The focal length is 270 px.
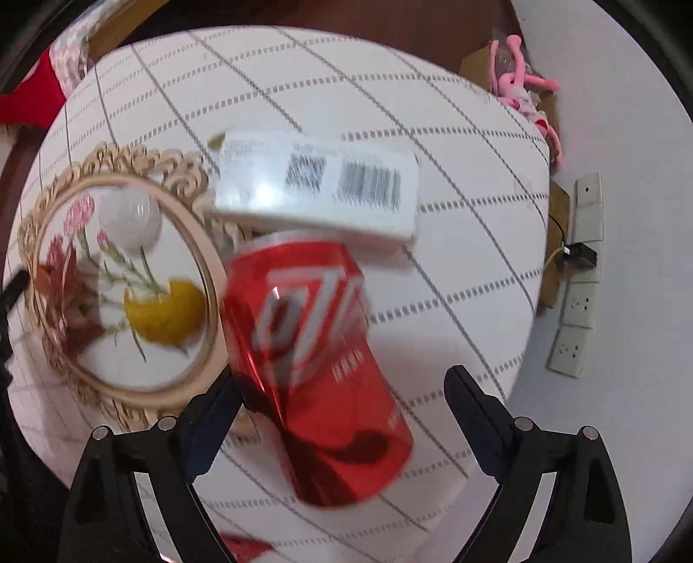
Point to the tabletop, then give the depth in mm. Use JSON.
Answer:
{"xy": [455, 269], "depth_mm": 164}

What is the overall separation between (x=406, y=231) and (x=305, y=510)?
21.3 centimetres

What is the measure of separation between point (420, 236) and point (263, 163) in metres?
0.102

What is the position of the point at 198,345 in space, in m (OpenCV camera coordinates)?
(-0.093, 0.032, 0.151)

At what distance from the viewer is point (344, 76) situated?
155mm

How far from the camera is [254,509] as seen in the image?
15.5 centimetres

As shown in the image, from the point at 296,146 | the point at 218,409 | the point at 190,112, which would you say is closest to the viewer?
the point at 218,409

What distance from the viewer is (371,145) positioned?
0.157 m

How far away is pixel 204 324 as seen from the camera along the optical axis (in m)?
0.151

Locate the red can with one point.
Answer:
(316, 368)

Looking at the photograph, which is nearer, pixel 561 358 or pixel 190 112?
pixel 190 112

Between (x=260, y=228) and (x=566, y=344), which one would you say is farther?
(x=566, y=344)

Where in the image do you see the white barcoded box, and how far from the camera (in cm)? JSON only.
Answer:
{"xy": [316, 186], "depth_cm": 12.2}

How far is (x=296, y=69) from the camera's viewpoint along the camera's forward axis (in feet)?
0.496

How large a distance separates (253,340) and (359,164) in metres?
0.097

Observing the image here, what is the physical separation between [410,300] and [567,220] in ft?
1.785

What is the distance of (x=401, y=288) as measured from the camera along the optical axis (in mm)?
161

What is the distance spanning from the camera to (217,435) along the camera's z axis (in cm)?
7.7

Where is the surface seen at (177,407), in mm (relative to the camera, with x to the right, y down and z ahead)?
(-117, 80, 150)

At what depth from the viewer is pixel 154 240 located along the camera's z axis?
0.146 metres
